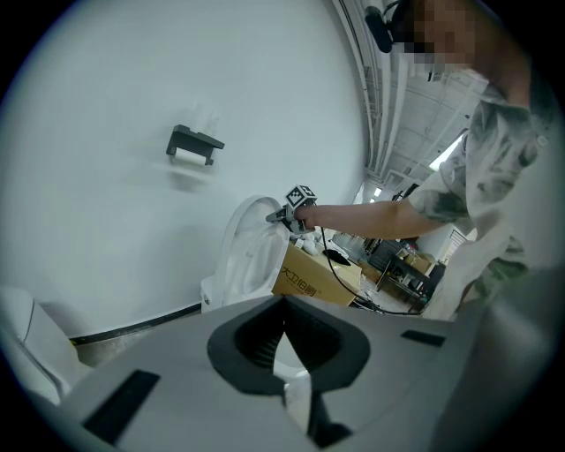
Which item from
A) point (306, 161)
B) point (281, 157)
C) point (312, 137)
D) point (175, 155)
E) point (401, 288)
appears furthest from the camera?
point (401, 288)

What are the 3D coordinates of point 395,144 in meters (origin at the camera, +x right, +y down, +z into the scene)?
(2.402, -1.740, 2.056)

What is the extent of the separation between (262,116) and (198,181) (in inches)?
17.07

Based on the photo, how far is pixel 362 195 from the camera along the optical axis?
491.6 cm

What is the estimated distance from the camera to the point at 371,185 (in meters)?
4.464

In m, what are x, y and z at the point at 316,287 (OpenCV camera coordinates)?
(0.271, 0.495, 1.002)

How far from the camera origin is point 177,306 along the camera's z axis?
659 mm

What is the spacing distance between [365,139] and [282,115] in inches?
98.92

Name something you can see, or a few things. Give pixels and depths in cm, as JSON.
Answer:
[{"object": "toilet", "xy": [247, 256], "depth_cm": 62.2}]

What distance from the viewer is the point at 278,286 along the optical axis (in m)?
1.188

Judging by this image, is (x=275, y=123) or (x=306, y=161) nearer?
(x=275, y=123)

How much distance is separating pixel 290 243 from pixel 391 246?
318.7 cm

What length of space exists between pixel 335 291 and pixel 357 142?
2.282 metres

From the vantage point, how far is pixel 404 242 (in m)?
3.001

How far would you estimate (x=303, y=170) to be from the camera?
1047 millimetres

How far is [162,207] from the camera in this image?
1.373ft

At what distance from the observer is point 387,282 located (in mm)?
2567

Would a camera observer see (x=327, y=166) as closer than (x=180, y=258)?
No
